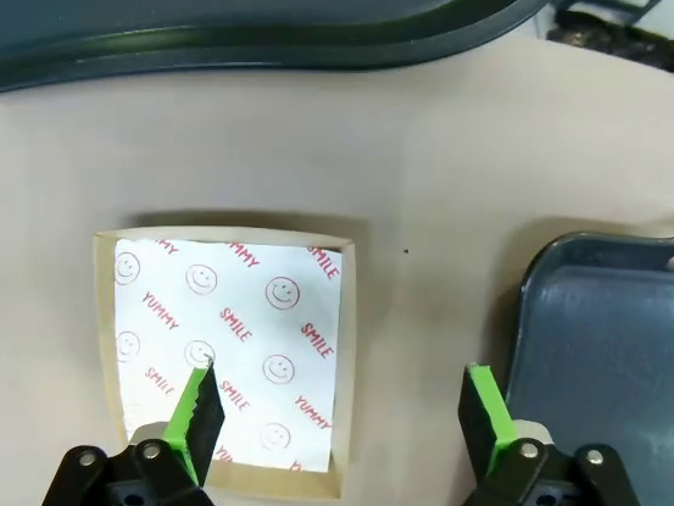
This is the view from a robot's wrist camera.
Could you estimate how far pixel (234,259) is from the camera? around 0.224 m
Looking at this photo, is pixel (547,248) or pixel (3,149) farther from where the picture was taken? pixel (3,149)
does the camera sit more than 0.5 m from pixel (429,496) no
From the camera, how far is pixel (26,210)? around 0.230 m
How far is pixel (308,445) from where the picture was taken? around 0.241 m
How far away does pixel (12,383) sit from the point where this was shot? around 0.253 m
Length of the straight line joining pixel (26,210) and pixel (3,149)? around 0.047 m
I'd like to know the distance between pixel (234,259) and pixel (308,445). around 0.116 m
